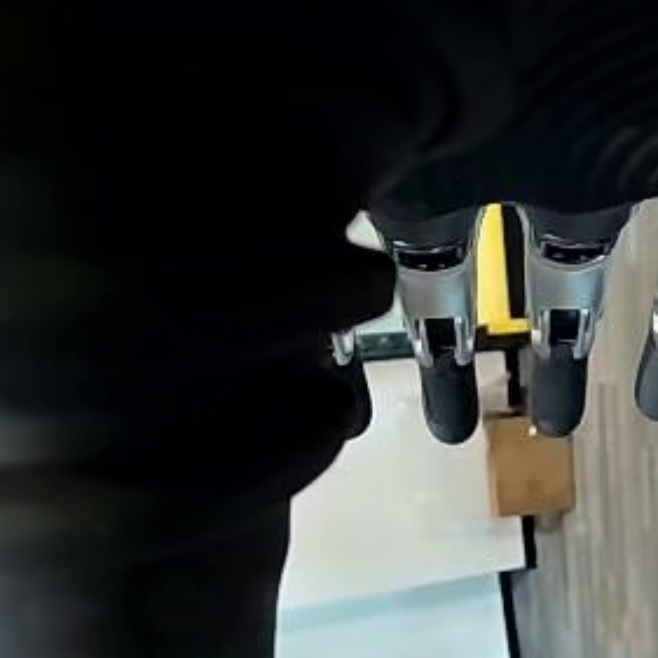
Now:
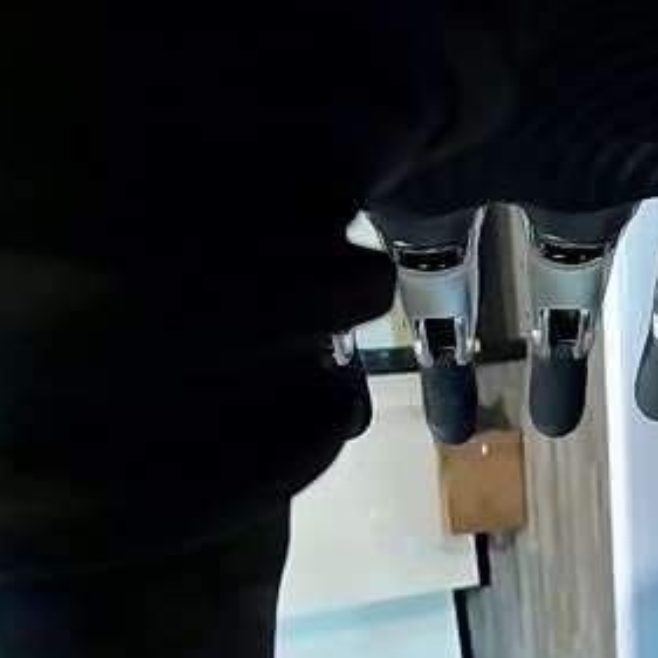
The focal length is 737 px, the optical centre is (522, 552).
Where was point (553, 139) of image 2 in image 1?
on the gripper
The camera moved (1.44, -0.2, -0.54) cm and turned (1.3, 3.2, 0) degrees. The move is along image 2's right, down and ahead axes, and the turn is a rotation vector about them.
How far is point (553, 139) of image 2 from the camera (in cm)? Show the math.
In image 1: it moves with the camera, so can't triangulate
Depth by eye ≈ 7.6 cm
